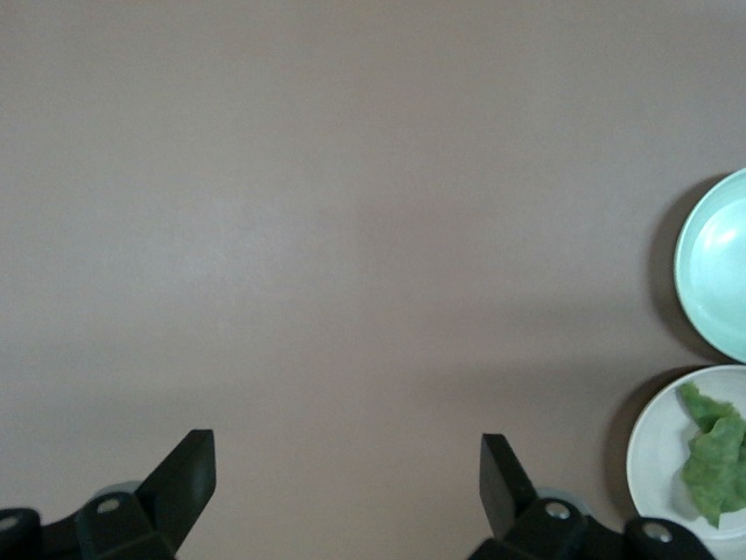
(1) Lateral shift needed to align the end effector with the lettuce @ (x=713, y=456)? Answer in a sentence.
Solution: Compared with the fingertips, the lettuce @ (x=713, y=456) sits off to the side by 33.4 centimetres right.
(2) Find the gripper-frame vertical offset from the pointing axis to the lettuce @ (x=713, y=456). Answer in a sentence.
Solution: To line the gripper up with the lettuce @ (x=713, y=456) in its own frame, it must move 12.5 centimetres down.
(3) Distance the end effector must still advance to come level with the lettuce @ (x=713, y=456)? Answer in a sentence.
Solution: The forward offset of the lettuce @ (x=713, y=456) from the gripper's fingertips along the gripper's axis is 25.7 centimetres.
